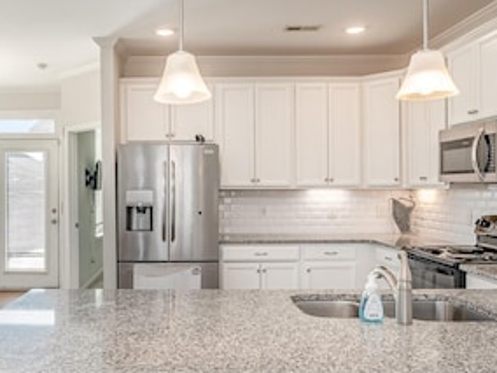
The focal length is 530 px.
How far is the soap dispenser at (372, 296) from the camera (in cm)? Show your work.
Edges: (373, 270), (373, 323)
Physical span: about 16.7 cm
Span in pixels = 323 - 270 = 53 px
Distance from the camera = focal length * physical span / span in pixels = 530 * 16.7 / 53 = 167.0 cm
